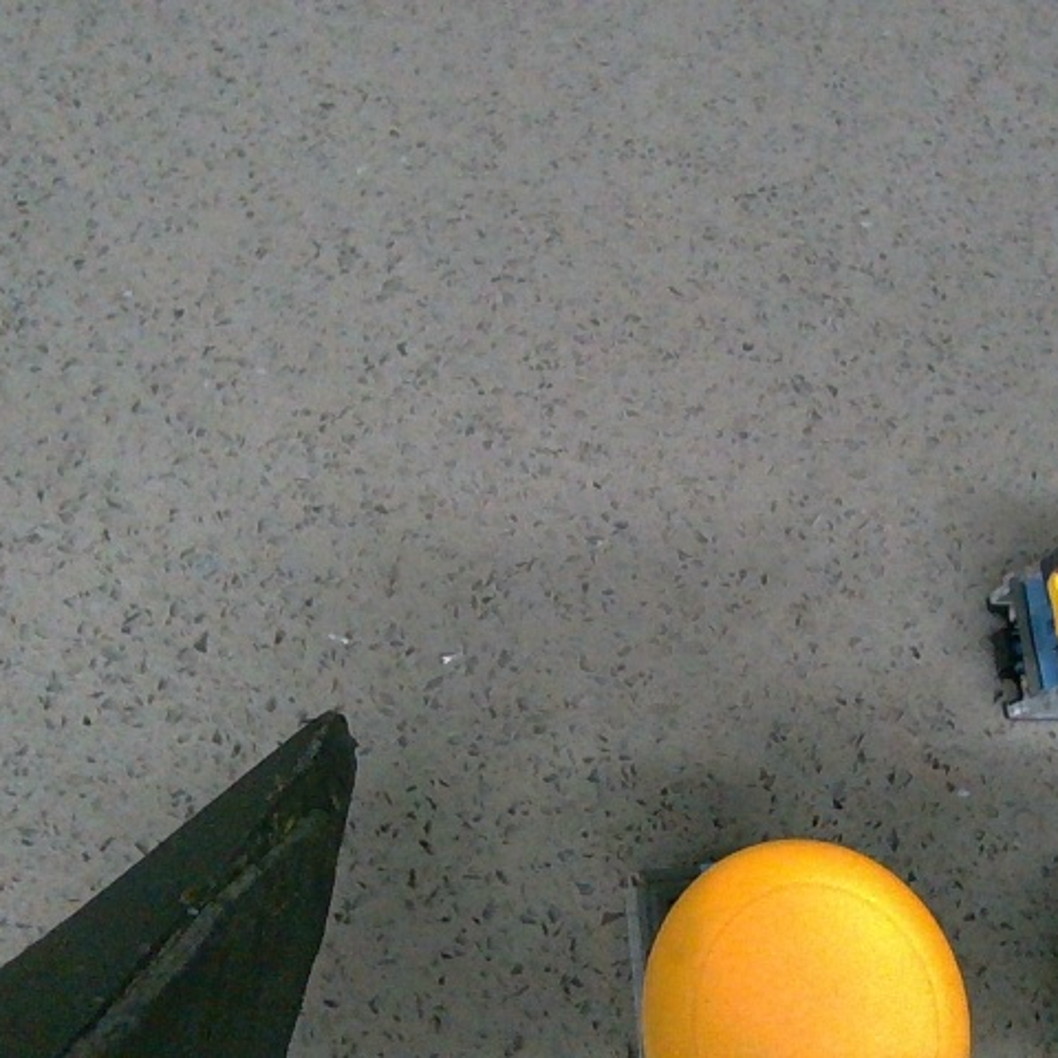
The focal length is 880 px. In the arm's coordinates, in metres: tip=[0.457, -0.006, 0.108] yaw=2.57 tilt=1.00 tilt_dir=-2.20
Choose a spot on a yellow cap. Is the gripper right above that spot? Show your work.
Yellow cap: pixel (805, 959)
Where the gripper would land: (628, 839)
Error right in the image ≈ 0.011 m
Error up in the image ≈ -0.024 m
Image right, in the arm's axes = (cos(yaw), sin(yaw)) = (cos(2.57), sin(2.57)) = (-0.841, 0.541)
Image up, in the arm's axes = (-sin(yaw), cos(yaw)) = (-0.541, -0.841)
Move = error right × image right + error up × image up = 0.011 × (-0.841, 0.541) + (-0.024) × (-0.541, -0.841) = (0.004, 0.026) m
Goal = tip + move = (0.457, -0.006) + (0.004, 0.026) = (0.461, 0.020) m
Distance to move = √(0.004² + 0.026²) = 0.026 m
Lined up (within 0.02 m)? 0.026 ≥ 0.02, so no
